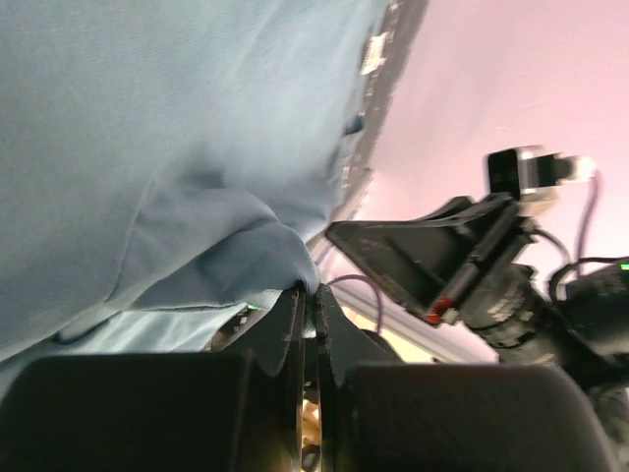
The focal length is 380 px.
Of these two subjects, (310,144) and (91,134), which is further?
(310,144)

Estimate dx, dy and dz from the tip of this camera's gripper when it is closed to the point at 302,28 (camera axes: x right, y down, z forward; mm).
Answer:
(-4, -104, 4)

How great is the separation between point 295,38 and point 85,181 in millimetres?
103

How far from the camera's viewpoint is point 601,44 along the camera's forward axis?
392 mm

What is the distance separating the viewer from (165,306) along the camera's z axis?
133 millimetres

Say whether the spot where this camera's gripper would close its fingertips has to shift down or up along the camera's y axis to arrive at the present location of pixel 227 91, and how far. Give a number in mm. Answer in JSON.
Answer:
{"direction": "up", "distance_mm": 68}

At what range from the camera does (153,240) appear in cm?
11.3

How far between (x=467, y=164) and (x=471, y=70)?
129 millimetres

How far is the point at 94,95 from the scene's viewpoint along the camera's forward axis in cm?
8.0

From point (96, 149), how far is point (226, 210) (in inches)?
2.33

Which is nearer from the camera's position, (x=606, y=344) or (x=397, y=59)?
(x=606, y=344)

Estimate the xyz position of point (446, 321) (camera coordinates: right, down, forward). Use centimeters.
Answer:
(8.5, 5.3, 24.9)

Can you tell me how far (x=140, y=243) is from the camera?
10.8 centimetres

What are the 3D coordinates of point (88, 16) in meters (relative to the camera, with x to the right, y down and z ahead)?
(-0.043, -0.042, 0.072)

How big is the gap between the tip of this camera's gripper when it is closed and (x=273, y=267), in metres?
0.019

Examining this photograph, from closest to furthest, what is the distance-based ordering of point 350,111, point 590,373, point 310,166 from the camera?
point 590,373 < point 310,166 < point 350,111

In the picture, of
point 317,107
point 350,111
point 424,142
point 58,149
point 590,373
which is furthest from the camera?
point 424,142

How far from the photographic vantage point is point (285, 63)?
15.6cm

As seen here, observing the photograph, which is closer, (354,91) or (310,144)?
(310,144)

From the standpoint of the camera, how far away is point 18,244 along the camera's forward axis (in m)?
0.078

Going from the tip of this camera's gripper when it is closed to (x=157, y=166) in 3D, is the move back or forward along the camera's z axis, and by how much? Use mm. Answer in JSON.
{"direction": "back", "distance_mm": 41}

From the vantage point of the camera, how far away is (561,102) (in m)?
0.439

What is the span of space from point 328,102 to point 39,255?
0.181 meters

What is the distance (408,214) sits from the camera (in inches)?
25.46

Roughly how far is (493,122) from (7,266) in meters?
0.525

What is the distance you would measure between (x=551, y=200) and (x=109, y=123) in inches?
11.68

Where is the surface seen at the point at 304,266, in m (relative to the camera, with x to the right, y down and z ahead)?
(-0.004, 0.010, 0.141)
